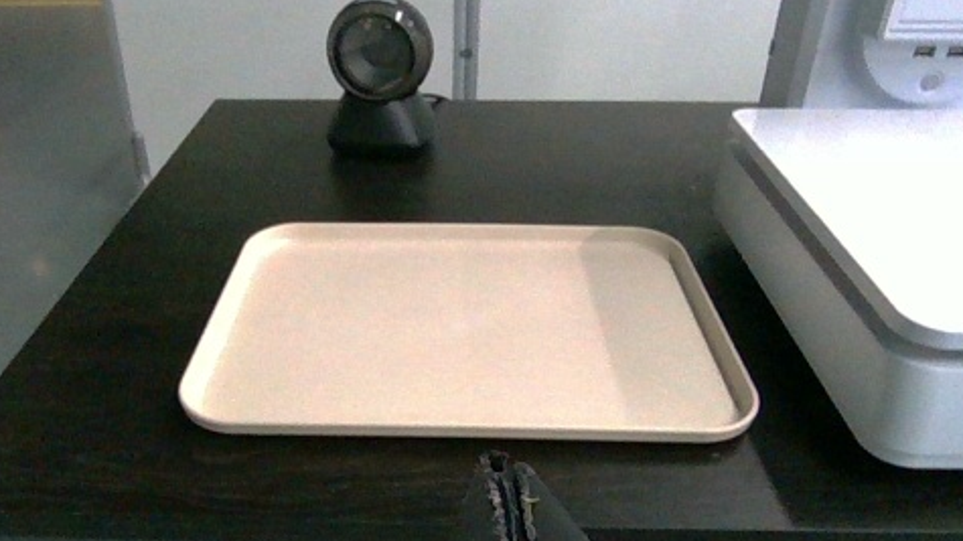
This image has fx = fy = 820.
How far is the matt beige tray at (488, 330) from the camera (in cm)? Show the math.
Actual size ≈ 30.0 cm
Opposite edges: (207, 325), (725, 336)
Apparent size = √((725 − 207)² + (336 − 325)²) = 518 px
Depth = focal length × actual size / apparent size = 820 × 30.0 / 518 = 47.5 cm
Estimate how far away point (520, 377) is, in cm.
45.2
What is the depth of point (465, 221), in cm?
61.9
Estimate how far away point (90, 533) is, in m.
0.379
